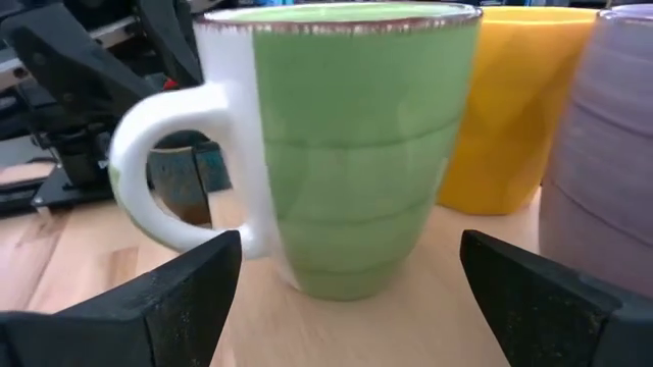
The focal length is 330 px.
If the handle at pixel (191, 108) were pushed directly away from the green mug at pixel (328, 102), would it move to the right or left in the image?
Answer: left
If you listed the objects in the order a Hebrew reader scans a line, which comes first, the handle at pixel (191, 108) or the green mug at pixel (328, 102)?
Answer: the green mug
